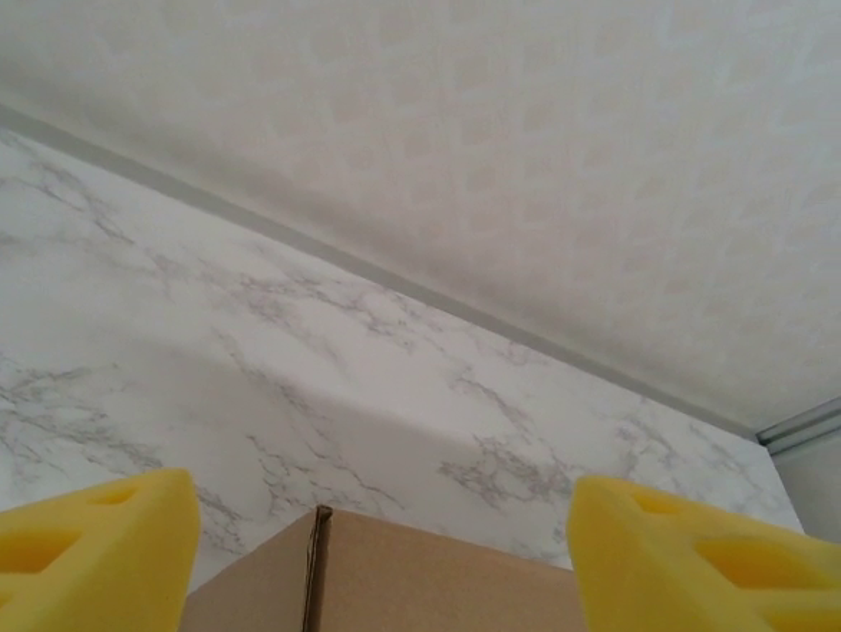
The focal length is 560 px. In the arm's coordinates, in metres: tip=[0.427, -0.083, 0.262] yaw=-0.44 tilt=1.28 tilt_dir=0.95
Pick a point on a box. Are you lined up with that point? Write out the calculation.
Box: at (425, 602)
Where the gripper would land if lowered vertically: below the picture
Offset right in the picture ≈ 0.067 m
Offset up in the picture ≈ 0.012 m
Picture right, in the arm's axes = (cos(yaw), sin(yaw)) = (cos(-0.44), sin(-0.44)) = (0.905, -0.426)
Picture up, in the arm's axes = (-sin(yaw), cos(yaw)) = (0.426, 0.905)
Move = offset right × picture right + offset up × picture up = 0.067 × (0.905, -0.426) + 0.012 × (0.426, 0.905) = (0.066, -0.018) m
Target = tip + move = (0.427, -0.083) + (0.066, -0.018) = (0.493, -0.101) m
Length of the move = √(0.066² + (-0.018)²) = 0.068 m
Lined up (within 0.02 m)? 0.068 ≥ 0.02, so no
